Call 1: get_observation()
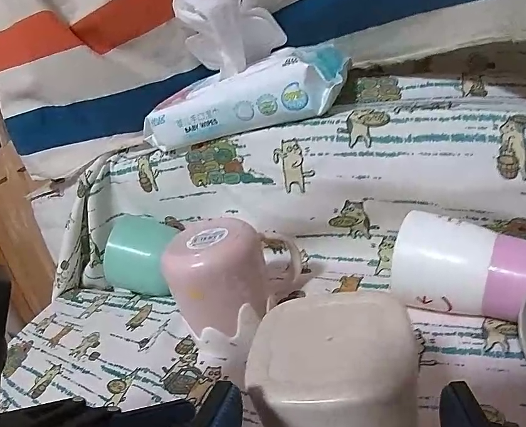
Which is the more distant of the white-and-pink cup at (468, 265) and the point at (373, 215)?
The point at (373, 215).
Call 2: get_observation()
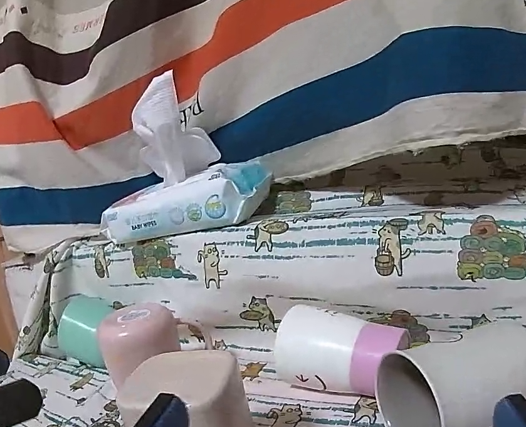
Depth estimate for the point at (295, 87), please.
Roughly 0.435 meters.
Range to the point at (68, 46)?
Roughly 0.563 meters.
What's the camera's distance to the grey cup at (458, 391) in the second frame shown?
Roughly 0.188 meters.
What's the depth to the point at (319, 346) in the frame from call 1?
Roughly 0.138 meters.
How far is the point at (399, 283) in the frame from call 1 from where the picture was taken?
Roughly 0.269 meters.
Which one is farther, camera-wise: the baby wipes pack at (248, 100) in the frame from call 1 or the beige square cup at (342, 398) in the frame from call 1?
The baby wipes pack.
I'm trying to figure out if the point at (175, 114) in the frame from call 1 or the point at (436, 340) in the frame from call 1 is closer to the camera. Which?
The point at (436, 340) in the frame from call 1.
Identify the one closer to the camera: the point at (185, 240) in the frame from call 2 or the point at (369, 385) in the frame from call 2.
The point at (369, 385) in the frame from call 2.
